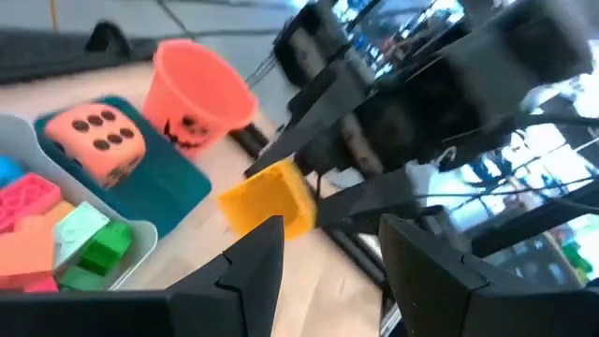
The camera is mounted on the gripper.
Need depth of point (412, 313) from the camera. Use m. 0.081m
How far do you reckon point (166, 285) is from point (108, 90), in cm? 32.9cm
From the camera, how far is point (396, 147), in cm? 19.4cm
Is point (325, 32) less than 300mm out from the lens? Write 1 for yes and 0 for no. 1
